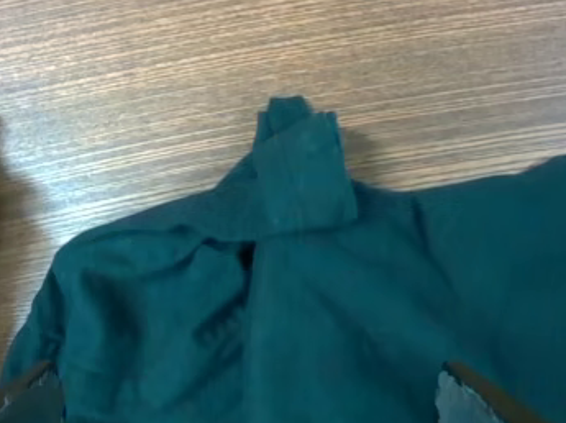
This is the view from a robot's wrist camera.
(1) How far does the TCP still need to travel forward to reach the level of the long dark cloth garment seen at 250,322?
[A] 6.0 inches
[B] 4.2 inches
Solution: [B] 4.2 inches
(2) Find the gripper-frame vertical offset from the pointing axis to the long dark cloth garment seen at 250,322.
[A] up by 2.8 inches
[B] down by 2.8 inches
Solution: [B] down by 2.8 inches
